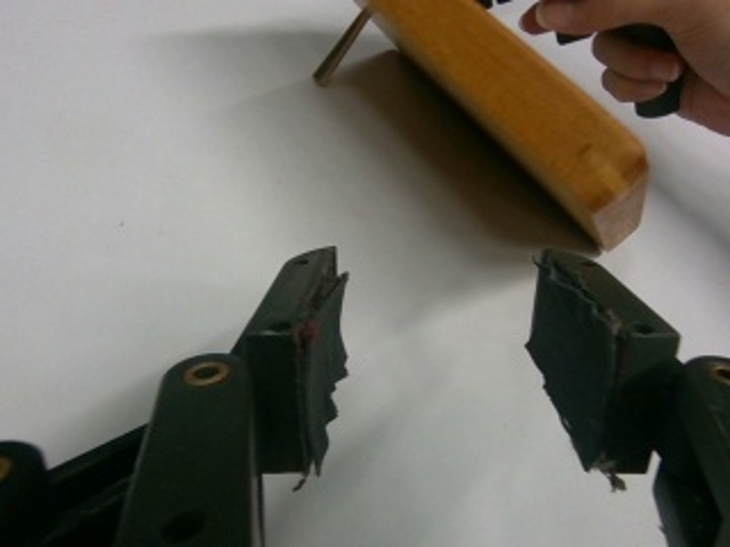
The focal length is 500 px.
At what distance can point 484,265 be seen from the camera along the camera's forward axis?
20.3 centimetres

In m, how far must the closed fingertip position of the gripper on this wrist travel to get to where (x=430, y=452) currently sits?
0.06

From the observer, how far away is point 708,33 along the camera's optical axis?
197 mm

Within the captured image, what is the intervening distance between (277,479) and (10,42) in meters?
0.20

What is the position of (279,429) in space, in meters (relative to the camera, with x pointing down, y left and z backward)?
(0.024, 0.013, -0.078)

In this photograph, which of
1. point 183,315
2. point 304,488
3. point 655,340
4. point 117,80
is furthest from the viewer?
point 117,80

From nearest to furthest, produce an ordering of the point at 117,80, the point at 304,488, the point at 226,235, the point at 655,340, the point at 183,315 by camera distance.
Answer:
the point at 655,340 → the point at 304,488 → the point at 183,315 → the point at 226,235 → the point at 117,80

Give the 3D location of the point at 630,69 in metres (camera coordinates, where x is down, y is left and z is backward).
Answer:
(-0.103, -0.134, -0.241)

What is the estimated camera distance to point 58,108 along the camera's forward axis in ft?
0.64

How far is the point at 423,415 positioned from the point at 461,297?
0.05 m

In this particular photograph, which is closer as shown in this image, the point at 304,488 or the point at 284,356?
the point at 284,356

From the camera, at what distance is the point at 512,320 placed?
7.46 inches

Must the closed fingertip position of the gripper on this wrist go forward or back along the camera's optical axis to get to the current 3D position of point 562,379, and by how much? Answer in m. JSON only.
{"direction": "back", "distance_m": 0.022}

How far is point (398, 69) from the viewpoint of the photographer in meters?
0.28

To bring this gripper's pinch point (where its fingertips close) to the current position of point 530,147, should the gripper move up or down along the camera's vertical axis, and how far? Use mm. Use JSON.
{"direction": "up", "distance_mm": 43}

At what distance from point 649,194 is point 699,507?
25.1cm

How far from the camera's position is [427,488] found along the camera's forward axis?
0.468ft

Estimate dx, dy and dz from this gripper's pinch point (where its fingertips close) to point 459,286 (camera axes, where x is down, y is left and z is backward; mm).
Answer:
(-3, -21, -81)

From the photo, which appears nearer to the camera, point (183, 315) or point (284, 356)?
point (284, 356)

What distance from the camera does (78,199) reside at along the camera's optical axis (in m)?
0.17

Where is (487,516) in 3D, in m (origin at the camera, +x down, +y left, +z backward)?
(0.071, -0.036, -0.142)

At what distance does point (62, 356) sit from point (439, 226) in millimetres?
141

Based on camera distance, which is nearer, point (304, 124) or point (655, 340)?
point (655, 340)

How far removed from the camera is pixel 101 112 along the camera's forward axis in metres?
0.20

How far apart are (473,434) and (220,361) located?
106 mm

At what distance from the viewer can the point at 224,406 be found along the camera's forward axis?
2.57 inches

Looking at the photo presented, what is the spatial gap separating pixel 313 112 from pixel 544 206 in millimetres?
120
